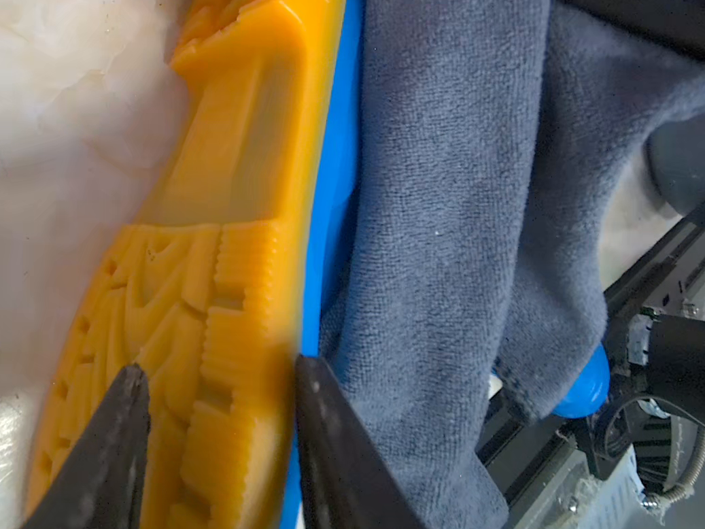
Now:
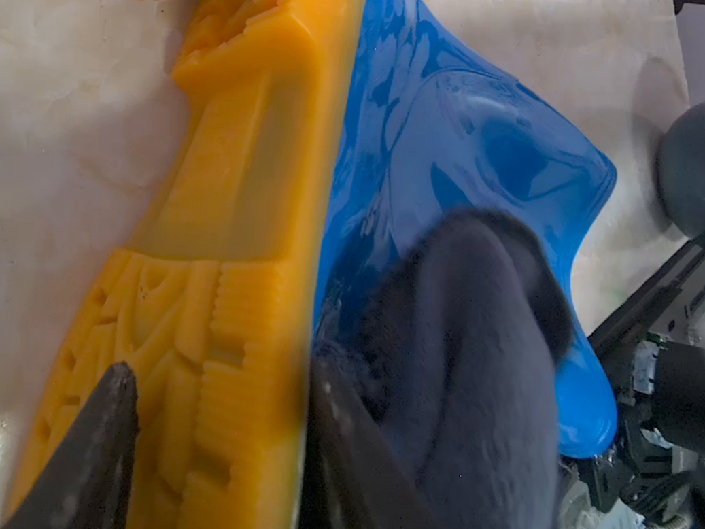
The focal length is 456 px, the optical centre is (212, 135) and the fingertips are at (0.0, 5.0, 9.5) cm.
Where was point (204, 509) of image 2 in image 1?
[210, 430]
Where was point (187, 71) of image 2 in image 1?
[185, 58]
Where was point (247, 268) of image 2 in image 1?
[246, 226]
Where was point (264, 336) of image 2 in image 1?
[262, 282]
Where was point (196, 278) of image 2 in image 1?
[199, 239]
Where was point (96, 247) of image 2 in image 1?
[106, 225]
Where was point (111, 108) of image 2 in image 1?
[115, 96]
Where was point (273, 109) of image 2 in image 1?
[266, 88]
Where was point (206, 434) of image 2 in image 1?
[210, 367]
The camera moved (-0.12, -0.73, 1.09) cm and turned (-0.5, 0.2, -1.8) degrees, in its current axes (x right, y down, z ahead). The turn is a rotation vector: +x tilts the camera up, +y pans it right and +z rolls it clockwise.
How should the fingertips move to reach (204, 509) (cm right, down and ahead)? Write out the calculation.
In image 1: (210, 430)
Lens distortion: small
Corrected for the turn = (210, 430) rotated by (0.5, -0.2, 1.8) degrees = (199, 424)
Disparity in y = 424 - 509 = -85 px
Pixels from centre = 424 - 135 = 289 px
Depth = (focal length * move down - pixels from centre * move ahead) / disparity = (456 * (-0.73) - 289 * 1.09) / (-85) = (-332.88 - 315.01) / (-85) = -647.89 / (-85) = 7.6 cm
Right of the camera: about -0.1 cm
Down from the camera: about 5.9 cm
From the fingertips = (right, down, depth) - fingertips = (-0.1, 5.9, 7.6) - (0.0, 5.0, 9.5) = (-0.1, 0.9, -1.9) cm
Between the fingers? yes
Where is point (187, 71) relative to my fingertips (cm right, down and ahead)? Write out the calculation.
In image 1: (185, 58)
Lens distortion: small, but non-square pixels can throw off triangulation
Depth by eye: about 15.3 cm
Right of the camera: about -0.8 cm
Down from the camera: about -2.0 cm
From the fingertips = (right, down, depth) - fingertips = (-0.8, -2.0, 15.3) - (0.0, 5.0, 9.5) = (-0.8, -7.0, 5.8) cm
Between the fingers? no
